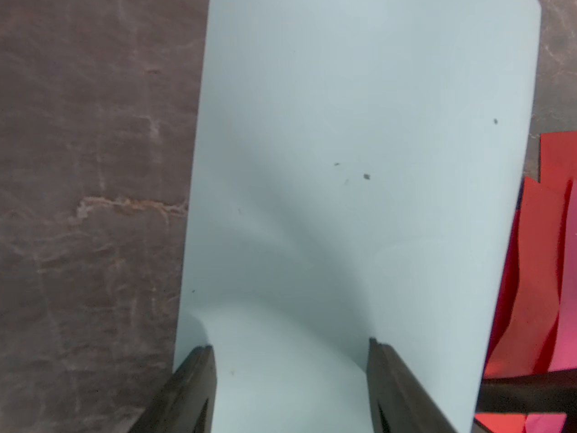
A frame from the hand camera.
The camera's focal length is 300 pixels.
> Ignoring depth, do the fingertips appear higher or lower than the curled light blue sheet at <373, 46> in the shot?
The fingertips are lower in the shot.
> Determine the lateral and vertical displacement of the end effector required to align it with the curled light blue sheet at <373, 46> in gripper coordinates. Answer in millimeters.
The gripper should go 29 millimeters to the right and 84 millimeters up.
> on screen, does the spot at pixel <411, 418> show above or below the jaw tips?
In the 2D image, the spot at pixel <411, 418> is below the jaw tips.
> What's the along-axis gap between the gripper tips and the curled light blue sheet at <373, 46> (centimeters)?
I'd say 4.7 centimeters.
